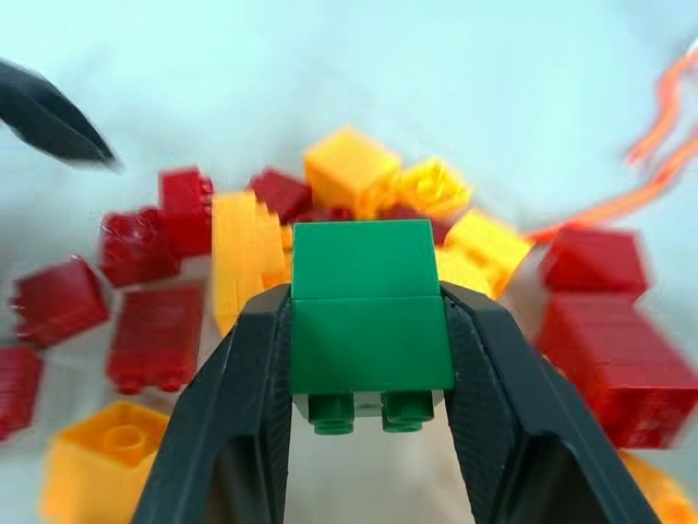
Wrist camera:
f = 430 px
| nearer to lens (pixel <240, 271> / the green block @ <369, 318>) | the green block @ <369, 318> |
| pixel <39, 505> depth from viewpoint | 144 mm |
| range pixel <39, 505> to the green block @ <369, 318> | 141 mm |
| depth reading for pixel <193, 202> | 194 mm |
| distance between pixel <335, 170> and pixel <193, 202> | 66 mm |
